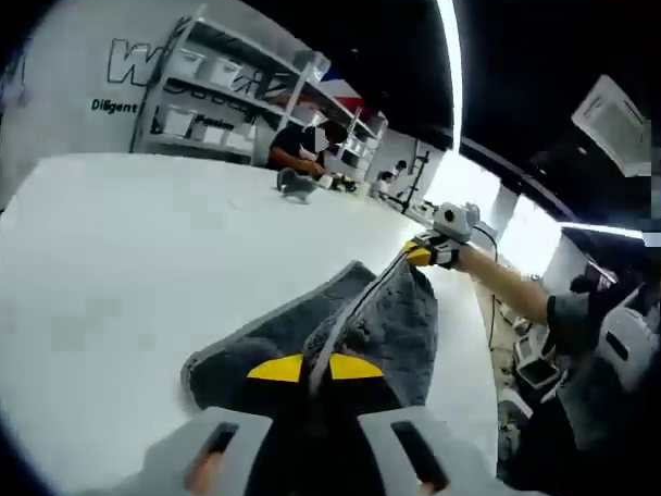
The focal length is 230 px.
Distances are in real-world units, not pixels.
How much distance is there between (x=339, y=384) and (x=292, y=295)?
230 mm

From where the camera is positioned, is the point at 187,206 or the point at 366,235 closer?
the point at 187,206

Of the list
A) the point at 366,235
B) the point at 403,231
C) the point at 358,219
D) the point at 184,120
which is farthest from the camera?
the point at 184,120

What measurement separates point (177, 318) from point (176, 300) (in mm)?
25

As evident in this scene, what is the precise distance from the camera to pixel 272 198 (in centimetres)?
68.4

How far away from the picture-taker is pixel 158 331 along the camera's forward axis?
0.153 metres

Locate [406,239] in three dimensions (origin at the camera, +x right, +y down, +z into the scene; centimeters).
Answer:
(33.7, -3.6, 98.6)

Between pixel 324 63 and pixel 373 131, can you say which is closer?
pixel 324 63

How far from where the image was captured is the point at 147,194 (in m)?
0.359

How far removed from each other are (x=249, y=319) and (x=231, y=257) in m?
0.123

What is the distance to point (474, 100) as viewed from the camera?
2.646 metres

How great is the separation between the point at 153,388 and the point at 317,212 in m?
0.683

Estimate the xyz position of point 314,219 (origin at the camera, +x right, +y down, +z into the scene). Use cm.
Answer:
(-4.6, -8.4, 66.3)

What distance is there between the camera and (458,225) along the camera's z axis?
373 millimetres

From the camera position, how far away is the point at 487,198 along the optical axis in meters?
5.007

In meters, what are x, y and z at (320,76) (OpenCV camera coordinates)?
(-0.113, -2.191, 2.338)

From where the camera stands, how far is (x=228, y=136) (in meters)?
1.922

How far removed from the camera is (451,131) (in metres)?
4.135

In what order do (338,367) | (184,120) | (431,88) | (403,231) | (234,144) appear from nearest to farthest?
1. (338,367)
2. (403,231)
3. (184,120)
4. (234,144)
5. (431,88)

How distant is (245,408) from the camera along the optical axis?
59 millimetres

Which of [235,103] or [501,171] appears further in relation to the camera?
[501,171]

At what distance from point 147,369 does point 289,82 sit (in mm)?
3317

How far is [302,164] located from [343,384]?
58.41 inches
